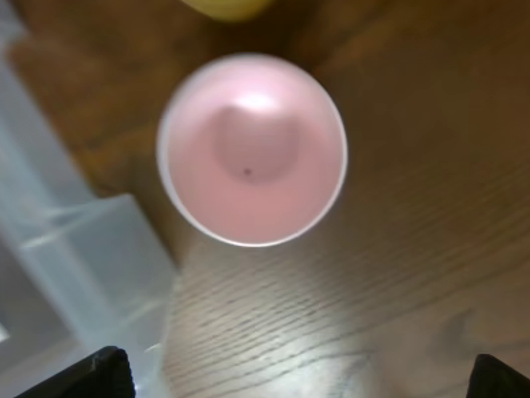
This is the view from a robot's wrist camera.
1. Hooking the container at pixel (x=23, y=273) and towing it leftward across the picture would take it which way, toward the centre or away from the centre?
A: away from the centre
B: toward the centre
A
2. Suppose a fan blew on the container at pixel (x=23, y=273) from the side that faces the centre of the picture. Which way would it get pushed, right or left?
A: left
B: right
A
